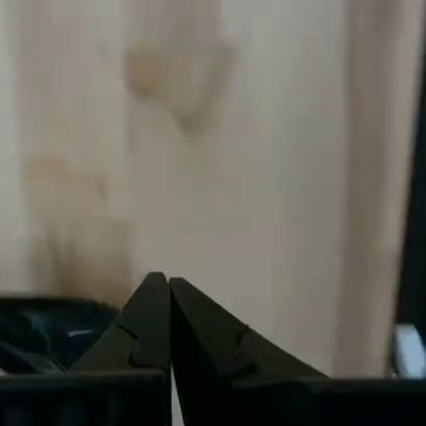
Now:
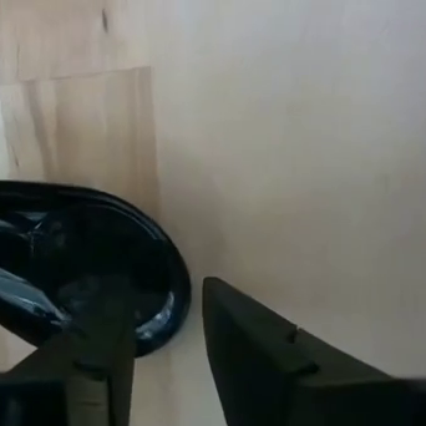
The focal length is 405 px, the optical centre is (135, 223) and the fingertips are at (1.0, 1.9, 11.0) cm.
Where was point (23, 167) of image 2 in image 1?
[44, 283]
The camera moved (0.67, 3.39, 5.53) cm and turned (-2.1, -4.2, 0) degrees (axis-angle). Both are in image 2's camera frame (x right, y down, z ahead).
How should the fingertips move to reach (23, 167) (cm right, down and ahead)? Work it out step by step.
Same point in image 1: (44, 283)
Lens distortion: small
Without the rotation = (44, 283) rotated by (2.1, 4.2, 0) degrees = (75, 267)
Shift in y = 267 - 167 = 100 px
Pixels from centre = 267 - 223 = 44 px
Depth = (focal length · move down - pixels from centre · move ahead) / shift = (405 · 3.39 - 44 · 5.53) / 100 = (1372.95 - 243.32) / 100 = 1129.63 / 100 = 11.3 cm
Right of the camera = (x - centre x) · depth / focal length = (23 - 135) · 11.3 / 405 = -3.1 cm
Down from the camera = (y - centre y) · depth / focal length = (167 - 223) · 11.3 / 405 = -1.6 cm
From the fingertips = (right, down, depth) - fingertips = (-3.1, -1.6, 11.3) - (1.0, 1.9, 11.0) = (-4.1, -3.5, 0.3) cm
Between the fingers? no
